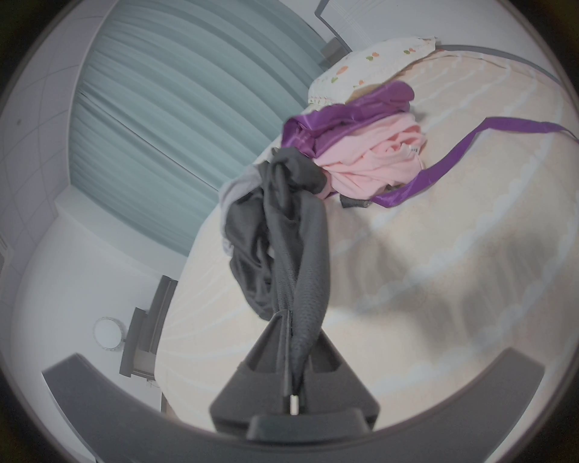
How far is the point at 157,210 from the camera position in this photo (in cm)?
170.3

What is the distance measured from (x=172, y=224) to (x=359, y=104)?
248.8 centimetres

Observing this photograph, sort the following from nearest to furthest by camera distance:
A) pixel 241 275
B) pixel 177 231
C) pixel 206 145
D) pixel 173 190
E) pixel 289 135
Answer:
pixel 289 135
pixel 241 275
pixel 206 145
pixel 173 190
pixel 177 231

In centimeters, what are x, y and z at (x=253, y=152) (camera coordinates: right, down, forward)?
(-33.4, -74.3, 135.2)

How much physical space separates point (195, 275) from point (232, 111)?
1283 millimetres

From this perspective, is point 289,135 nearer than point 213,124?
Yes

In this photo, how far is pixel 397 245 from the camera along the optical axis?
140 mm

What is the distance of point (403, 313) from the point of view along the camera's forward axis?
0.349ft

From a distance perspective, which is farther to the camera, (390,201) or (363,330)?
(390,201)

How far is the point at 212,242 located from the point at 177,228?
5.714ft

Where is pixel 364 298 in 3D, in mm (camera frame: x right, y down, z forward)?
(75, 67, 140)

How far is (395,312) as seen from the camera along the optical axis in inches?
4.40

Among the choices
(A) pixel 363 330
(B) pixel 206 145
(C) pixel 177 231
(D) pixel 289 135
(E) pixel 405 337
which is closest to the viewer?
(E) pixel 405 337

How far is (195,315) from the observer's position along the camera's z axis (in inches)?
17.80

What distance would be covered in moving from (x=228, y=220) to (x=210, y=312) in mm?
276

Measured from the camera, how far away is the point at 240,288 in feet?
1.055

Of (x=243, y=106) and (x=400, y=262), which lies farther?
(x=243, y=106)

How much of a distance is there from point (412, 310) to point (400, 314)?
0.037 ft

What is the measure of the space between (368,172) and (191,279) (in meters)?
0.889

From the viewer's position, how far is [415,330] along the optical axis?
9.2 centimetres

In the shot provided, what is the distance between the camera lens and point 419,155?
14.8cm

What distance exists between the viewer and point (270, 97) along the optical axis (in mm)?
1016

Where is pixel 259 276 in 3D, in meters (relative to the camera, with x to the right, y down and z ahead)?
(-0.053, 0.080, 0.275)
